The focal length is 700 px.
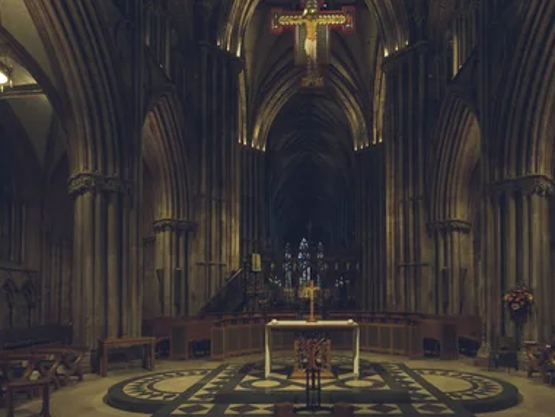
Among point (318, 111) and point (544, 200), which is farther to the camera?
point (318, 111)

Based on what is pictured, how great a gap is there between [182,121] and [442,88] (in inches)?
400

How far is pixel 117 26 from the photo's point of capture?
18.3 m

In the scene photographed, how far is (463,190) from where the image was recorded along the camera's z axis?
85.4 ft

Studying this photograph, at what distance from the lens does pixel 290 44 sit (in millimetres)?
40441

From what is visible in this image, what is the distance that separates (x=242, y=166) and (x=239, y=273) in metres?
13.7

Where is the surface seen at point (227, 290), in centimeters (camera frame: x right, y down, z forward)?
(-190, 317, 2714)

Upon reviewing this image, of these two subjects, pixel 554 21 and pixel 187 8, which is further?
pixel 187 8

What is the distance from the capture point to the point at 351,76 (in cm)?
4043

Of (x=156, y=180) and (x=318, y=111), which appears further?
(x=318, y=111)

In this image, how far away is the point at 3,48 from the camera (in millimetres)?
17426

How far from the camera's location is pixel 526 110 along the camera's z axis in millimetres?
17159

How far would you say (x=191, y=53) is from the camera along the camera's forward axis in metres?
28.5

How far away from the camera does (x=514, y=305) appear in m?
16.0

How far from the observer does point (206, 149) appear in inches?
1127

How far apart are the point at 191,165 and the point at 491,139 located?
13390 millimetres

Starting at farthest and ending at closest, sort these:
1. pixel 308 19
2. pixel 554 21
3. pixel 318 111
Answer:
pixel 318 111 → pixel 308 19 → pixel 554 21

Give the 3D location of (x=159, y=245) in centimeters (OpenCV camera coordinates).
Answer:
(-450, 142, 2706)

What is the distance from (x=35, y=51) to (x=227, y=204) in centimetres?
1422

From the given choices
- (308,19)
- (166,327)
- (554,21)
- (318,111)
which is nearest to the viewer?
(554,21)

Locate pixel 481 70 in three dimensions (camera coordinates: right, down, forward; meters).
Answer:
(5.50, -3.71, 18.61)

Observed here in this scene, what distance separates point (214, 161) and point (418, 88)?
8.96 metres

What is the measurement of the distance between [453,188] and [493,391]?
557 inches
